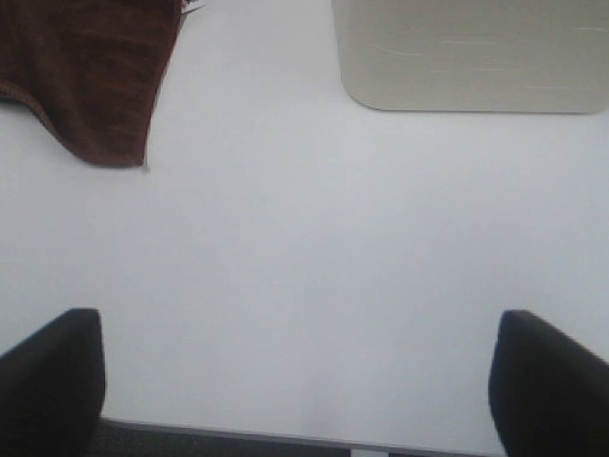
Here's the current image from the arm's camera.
Question: What is the Euclidean distance from the gripper fingertips to the towel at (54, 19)? Answer in mm. Digits only.
Answer: 420

